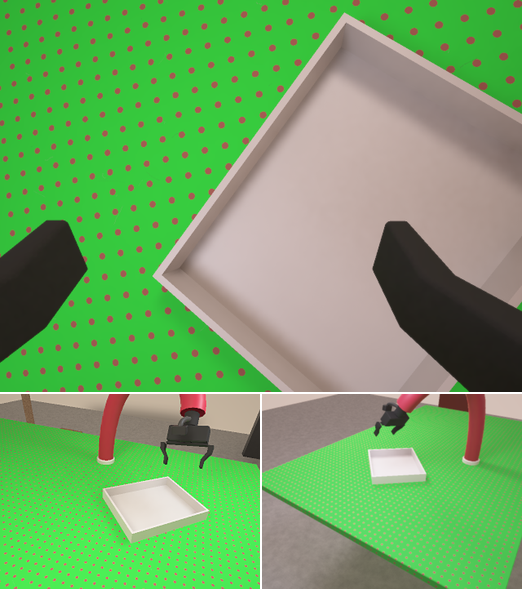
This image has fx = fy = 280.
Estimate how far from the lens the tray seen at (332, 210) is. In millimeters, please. 280 mm
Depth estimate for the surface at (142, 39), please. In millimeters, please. 333 mm
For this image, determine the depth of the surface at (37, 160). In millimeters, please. 346 mm
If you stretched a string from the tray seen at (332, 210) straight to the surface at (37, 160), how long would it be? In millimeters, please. 360 mm
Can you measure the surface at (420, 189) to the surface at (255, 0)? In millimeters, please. 268 mm
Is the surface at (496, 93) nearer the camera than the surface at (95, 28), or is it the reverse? the surface at (496, 93)
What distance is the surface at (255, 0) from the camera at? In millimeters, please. 312 mm
